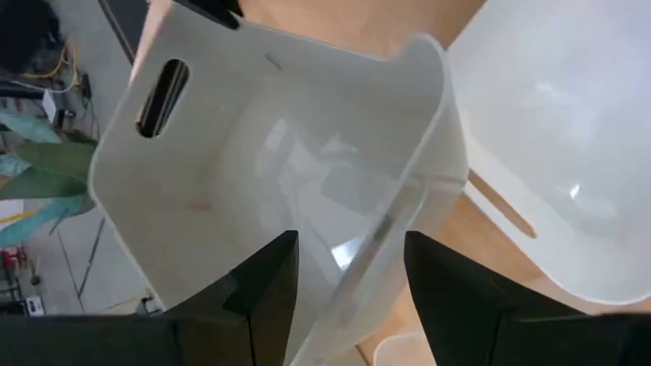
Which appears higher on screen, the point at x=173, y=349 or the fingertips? The fingertips are higher in the shot.
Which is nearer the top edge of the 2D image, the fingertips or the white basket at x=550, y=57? The white basket at x=550, y=57 is nearer the top of the 2D image than the fingertips.
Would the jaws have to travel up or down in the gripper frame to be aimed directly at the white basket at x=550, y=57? Move up.
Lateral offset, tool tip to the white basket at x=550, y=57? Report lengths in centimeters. Should be 12.4 centimeters to the right.
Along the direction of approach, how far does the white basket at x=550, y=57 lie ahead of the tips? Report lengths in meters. Around 0.116 meters forward.
